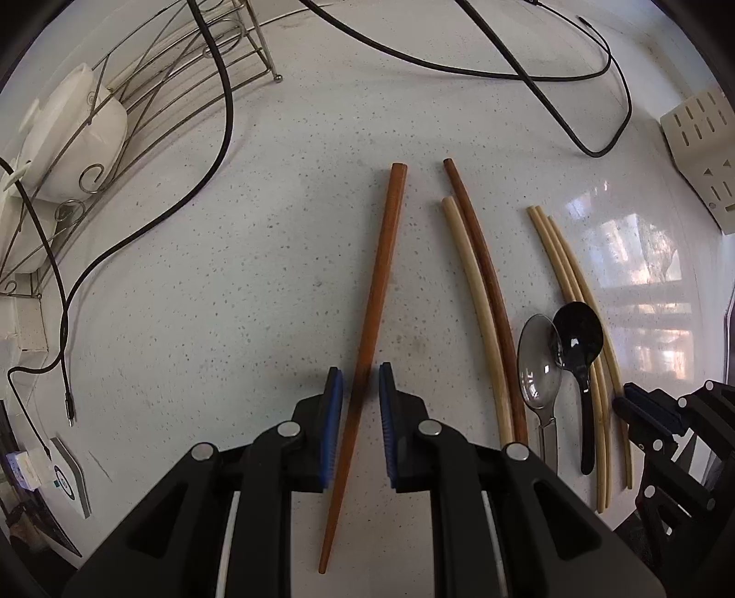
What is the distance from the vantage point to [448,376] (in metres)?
0.13

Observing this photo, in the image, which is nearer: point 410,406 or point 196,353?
point 410,406

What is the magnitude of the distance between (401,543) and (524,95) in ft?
1.00

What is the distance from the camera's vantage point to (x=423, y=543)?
128 mm

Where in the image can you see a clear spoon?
(538,368)

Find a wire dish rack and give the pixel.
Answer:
[138, 83]

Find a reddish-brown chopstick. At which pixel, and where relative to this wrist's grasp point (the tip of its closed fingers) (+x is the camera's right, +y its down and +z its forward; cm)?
(378, 294), offset (0.7, -4.1, -0.3)

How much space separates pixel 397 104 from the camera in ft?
0.43

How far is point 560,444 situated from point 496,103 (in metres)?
0.22

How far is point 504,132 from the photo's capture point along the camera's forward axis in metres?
0.13

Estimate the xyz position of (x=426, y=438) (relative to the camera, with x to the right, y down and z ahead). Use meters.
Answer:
(0.017, 0.036, 0.072)

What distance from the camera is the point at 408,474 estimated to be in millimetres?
64

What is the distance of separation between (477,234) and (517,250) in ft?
0.08

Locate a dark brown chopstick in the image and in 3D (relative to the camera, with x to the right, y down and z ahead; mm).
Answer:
(494,295), at (63, -6, 125)

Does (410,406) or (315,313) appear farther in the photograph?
(315,313)

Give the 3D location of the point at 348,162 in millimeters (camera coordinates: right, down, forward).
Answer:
(-8, -75, 131)

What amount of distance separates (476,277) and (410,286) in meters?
0.03

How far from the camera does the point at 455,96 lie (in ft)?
0.43

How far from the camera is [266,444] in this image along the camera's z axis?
0.07 m

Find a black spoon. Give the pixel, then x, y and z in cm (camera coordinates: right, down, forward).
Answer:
(577, 341), at (11.0, 1.7, 11.4)

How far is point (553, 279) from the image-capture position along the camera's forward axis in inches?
5.04
